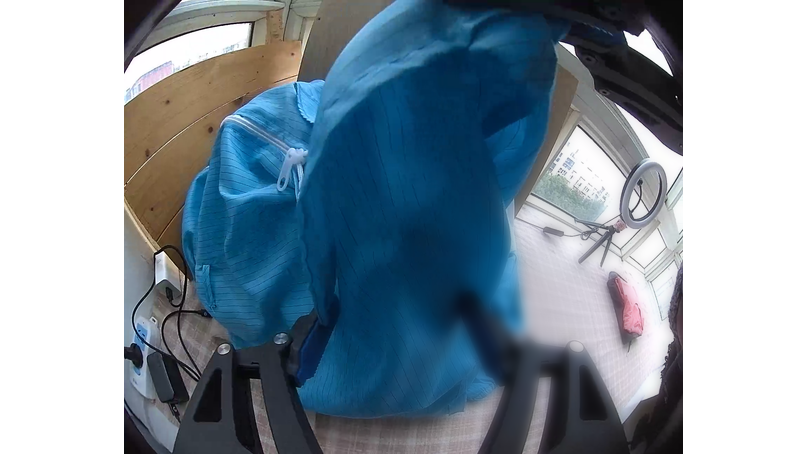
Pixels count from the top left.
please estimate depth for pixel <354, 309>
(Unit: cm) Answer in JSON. {"result_cm": 9.0}
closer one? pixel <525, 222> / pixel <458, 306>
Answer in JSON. {"result": "pixel <458, 306>"}
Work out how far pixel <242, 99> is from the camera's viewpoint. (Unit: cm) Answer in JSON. {"result_cm": 23.2}
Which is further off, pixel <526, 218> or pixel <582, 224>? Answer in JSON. {"result": "pixel <582, 224>"}
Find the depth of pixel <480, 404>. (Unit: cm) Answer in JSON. {"result_cm": 21.1}
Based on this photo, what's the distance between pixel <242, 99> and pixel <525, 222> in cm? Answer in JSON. {"result_cm": 69.9}
